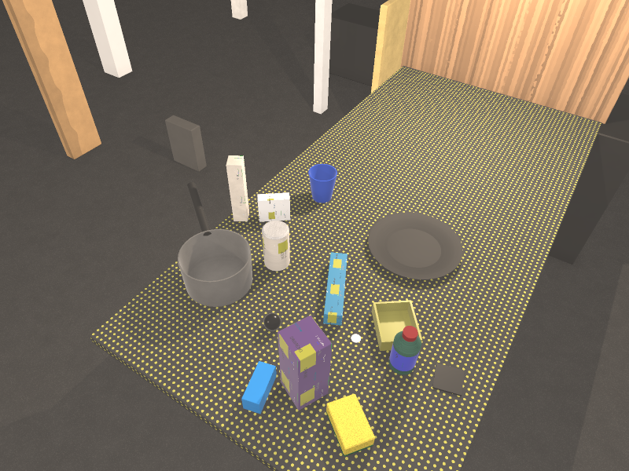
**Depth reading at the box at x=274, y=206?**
1.31m

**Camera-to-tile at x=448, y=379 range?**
1.01m

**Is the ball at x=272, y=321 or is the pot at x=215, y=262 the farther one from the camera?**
The pot

